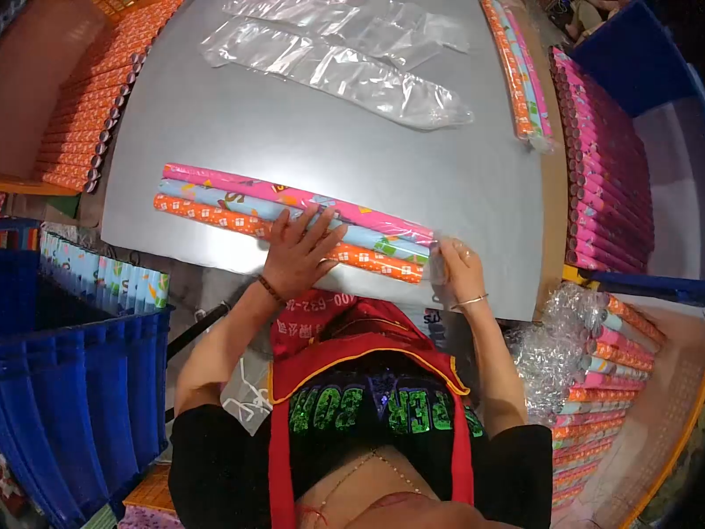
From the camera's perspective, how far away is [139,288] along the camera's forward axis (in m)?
0.466

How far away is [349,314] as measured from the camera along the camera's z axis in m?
0.523

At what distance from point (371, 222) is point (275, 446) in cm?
31.1

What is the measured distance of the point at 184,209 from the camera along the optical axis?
0.382 m

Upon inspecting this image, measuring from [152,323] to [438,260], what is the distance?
0.554 m

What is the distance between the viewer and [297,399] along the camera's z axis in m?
0.247

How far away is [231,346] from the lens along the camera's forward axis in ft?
1.130

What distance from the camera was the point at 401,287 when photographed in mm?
449

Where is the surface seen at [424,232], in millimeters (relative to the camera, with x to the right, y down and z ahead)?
(106, -47, 386)

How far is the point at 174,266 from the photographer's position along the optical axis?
3.138 feet

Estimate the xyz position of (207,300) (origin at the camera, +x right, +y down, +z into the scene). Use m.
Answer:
(-0.579, 0.143, 0.971)

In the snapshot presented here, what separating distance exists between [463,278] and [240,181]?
1.168 ft

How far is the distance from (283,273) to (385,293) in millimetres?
170

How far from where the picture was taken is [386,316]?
0.538 metres

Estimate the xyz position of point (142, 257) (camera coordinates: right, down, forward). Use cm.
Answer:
(-92.2, -3.4, 93.5)

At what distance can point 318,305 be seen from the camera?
50.1 cm
